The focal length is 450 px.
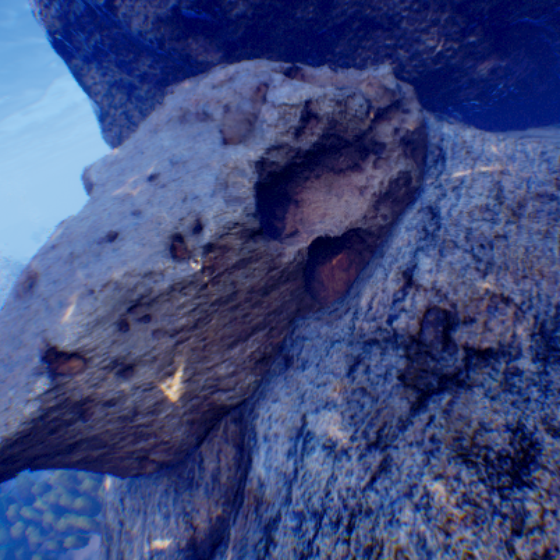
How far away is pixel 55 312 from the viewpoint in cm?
323

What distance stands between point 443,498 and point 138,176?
2.95 meters

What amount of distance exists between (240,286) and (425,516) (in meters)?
1.82

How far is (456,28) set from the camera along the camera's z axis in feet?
11.7

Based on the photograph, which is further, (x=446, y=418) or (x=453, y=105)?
(x=453, y=105)

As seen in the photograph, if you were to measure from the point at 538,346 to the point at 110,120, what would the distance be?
5.00 m

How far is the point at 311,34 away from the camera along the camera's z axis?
12.8 ft

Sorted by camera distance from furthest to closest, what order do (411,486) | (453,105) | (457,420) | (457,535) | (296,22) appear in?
(453,105) → (296,22) → (457,420) → (411,486) → (457,535)

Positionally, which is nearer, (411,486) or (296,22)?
(411,486)

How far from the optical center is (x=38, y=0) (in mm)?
4124

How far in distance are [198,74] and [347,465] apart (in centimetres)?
364

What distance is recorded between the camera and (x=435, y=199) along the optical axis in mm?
3292

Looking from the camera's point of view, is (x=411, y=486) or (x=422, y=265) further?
(x=422, y=265)

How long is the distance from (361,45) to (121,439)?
149 inches

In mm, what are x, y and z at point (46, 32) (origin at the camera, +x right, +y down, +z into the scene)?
(-2303, -2487, 4469)

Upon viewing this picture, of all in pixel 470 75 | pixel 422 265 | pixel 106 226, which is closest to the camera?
pixel 422 265

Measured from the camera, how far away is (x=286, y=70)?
142 inches

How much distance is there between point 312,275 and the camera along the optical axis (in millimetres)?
3869

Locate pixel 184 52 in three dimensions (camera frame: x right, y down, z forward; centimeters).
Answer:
(-86, -210, 396)

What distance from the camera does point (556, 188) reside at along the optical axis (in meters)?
2.91

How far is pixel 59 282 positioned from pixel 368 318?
214cm

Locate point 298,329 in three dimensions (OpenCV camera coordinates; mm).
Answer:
(157, 336, 3332)

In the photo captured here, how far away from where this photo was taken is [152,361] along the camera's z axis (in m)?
3.20
